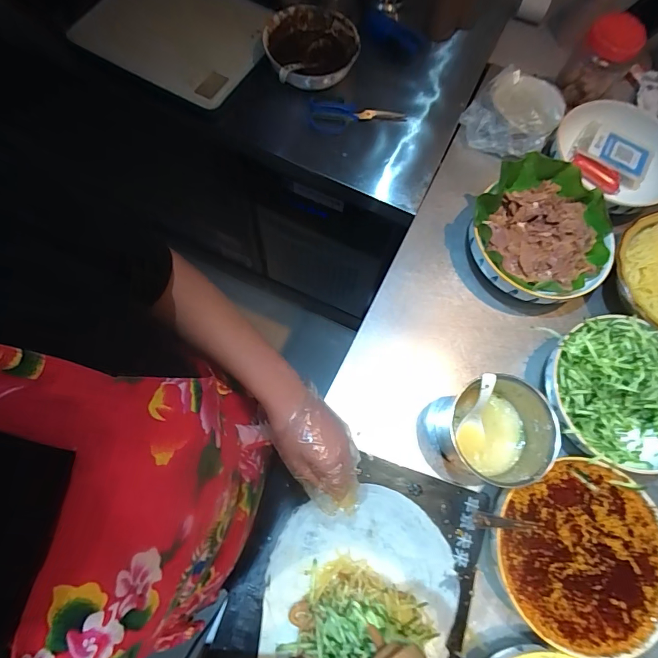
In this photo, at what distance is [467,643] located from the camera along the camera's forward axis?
51.8cm

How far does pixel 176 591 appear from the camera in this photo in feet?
0.885

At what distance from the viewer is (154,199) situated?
109.5 centimetres

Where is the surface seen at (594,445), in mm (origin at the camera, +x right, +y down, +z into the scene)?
(369, 163, 563)

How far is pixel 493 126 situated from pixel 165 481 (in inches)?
30.82

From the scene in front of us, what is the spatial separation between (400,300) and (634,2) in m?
0.774

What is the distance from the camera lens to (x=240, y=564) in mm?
517

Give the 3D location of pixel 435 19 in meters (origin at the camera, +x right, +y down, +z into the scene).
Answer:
(0.226, -0.656, 0.856)

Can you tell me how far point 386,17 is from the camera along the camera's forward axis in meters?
0.868

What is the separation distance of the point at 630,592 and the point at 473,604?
0.192 m

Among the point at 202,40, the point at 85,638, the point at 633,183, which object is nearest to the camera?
the point at 85,638

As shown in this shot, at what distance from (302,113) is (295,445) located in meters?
0.608

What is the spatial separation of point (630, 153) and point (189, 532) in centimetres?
93.6

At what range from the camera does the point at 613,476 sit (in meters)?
0.547

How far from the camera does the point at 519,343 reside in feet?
2.168

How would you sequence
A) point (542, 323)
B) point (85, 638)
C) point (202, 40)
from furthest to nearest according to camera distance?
point (202, 40), point (542, 323), point (85, 638)

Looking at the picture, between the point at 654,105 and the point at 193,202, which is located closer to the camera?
the point at 654,105

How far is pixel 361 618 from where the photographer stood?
469mm

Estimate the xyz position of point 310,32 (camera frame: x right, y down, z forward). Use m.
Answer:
(-0.035, -0.569, 0.775)

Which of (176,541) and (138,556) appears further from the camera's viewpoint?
(176,541)

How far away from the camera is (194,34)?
861 millimetres

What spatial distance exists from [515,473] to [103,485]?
52.0 cm

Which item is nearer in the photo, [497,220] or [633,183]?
[497,220]
